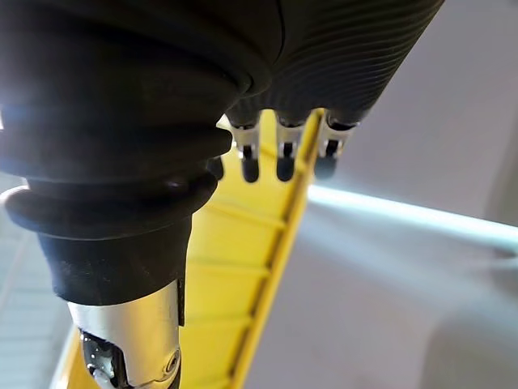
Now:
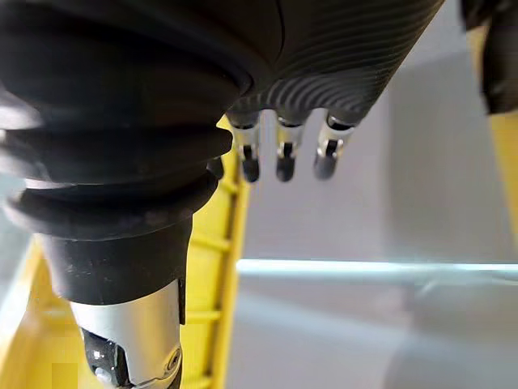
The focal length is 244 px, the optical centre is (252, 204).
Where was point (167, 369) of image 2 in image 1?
on the gripper
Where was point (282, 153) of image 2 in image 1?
on the gripper
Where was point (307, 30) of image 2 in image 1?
on the gripper
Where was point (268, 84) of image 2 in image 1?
on the gripper
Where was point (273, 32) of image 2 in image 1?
on the gripper
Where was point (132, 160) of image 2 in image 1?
on the gripper
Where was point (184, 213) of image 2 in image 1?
on the gripper
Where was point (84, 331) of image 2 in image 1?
on the gripper
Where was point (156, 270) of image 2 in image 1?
on the gripper
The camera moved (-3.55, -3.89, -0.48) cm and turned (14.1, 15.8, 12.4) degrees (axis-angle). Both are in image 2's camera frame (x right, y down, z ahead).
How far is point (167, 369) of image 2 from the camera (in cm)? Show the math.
In image 1: it moves with the camera, so can't triangulate
Depth by eye ≈ 10.2 cm
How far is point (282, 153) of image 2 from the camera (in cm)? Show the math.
In image 1: it moves with the camera, so can't triangulate
Depth by eye ≈ 17.2 cm
